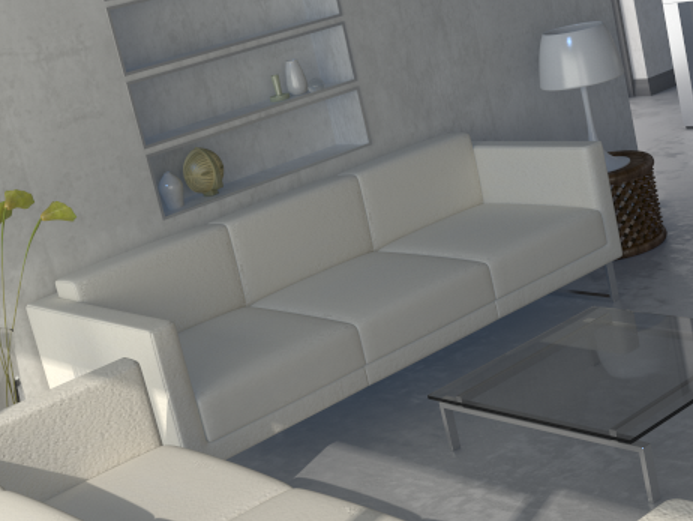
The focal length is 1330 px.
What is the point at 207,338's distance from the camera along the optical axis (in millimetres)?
4221

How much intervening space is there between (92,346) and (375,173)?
1.32 meters

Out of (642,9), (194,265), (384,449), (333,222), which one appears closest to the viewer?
(384,449)

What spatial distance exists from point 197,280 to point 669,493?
1779 millimetres

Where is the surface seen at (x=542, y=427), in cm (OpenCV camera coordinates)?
(52, 44, 354)

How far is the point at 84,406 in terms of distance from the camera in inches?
132

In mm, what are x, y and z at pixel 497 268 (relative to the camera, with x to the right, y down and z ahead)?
(502, 25, 4409)

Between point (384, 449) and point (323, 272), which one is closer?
point (384, 449)

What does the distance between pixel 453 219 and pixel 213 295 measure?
1006mm

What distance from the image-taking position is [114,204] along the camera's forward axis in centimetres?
449

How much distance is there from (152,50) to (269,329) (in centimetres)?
122

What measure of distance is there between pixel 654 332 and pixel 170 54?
2.04 meters

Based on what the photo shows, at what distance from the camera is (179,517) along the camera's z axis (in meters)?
2.98

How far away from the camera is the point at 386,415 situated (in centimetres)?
429

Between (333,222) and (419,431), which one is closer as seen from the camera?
(419,431)

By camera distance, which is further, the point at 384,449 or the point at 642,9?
the point at 642,9

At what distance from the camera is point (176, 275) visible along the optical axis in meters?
4.38

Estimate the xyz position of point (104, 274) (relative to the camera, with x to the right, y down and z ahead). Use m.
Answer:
(-0.75, 0.04, 4.23)

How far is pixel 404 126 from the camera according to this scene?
17.1 ft

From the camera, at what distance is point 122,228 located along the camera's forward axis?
14.8ft

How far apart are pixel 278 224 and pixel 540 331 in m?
1.00

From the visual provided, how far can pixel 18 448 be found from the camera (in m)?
3.25

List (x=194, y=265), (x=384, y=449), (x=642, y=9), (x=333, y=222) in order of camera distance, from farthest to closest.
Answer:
(x=642, y=9), (x=333, y=222), (x=194, y=265), (x=384, y=449)
